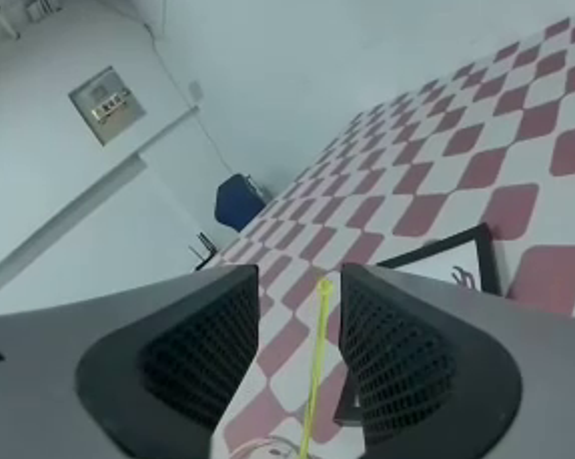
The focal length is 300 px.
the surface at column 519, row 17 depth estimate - 0.47 m
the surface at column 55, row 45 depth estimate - 1.95 m
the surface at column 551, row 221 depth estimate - 0.25 m
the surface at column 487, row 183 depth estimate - 0.36 m
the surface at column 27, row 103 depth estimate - 1.96 m
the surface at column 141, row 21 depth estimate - 2.15 m
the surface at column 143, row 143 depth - 2.40 m
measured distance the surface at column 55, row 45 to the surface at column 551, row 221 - 3.27 m
